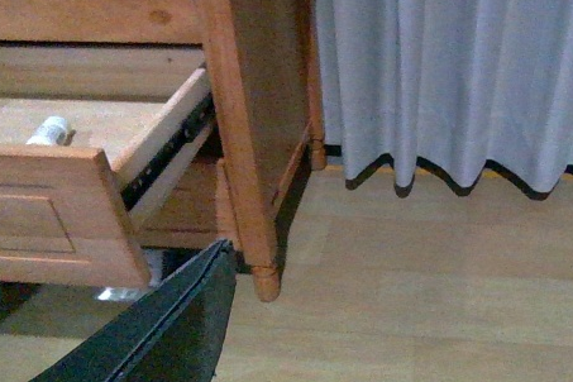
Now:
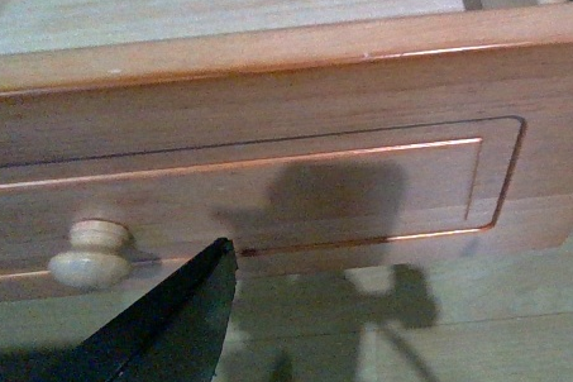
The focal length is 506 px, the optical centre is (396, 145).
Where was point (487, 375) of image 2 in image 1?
out of view
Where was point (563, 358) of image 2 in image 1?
out of view
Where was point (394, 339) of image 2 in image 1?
out of view
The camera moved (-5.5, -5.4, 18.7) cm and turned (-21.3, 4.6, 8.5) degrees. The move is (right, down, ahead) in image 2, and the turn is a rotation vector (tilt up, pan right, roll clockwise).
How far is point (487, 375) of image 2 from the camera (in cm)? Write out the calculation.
In image 1: out of view, so can't triangulate
Depth by eye ≈ 44.9 cm
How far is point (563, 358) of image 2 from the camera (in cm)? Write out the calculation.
In image 1: out of view, so can't triangulate
Depth by eye ≈ 45.4 cm
